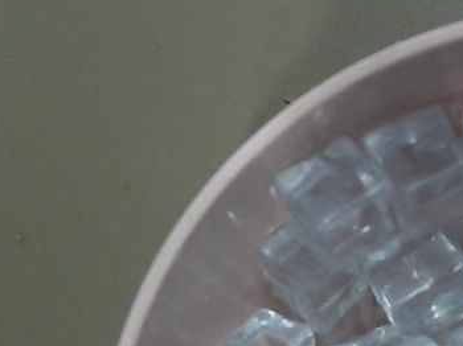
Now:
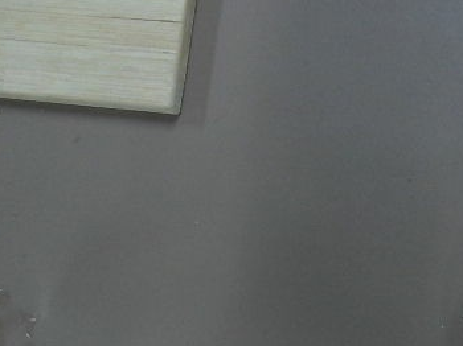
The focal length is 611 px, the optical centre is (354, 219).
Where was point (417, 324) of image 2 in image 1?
[204, 100]
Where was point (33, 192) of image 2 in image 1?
out of view
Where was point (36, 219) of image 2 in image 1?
out of view
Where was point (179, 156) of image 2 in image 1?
out of view
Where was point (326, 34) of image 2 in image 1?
out of view
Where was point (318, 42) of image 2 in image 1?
out of view
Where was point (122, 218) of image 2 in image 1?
out of view
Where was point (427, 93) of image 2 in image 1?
out of view
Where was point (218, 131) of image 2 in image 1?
out of view
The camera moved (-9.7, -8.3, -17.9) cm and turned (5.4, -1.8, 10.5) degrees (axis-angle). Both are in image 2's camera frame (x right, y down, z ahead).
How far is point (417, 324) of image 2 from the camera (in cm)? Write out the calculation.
Same point in image 1: (204, 100)
Lens distortion: small
Corrected for the turn = (204, 100) rotated by (-5.4, 1.8, -10.5) degrees = (212, 186)
Shift in x = 212 − 417 = -205 px
Pixels from centre = 212 − 354 = -142 px
Depth = (focal length × move right − pixels from centre × move ahead) ÷ shift = (611 × (-9.7) − (-142) × (-17.9)) ÷ (-205) = (-5926.7 − 2541.8) ÷ (-205) = -8468.5 ÷ (-205) = 41.3 cm
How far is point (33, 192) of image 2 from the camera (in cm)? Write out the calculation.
Same point in image 1: out of view, so can't triangulate
Estimated depth ≈ 46.8 cm
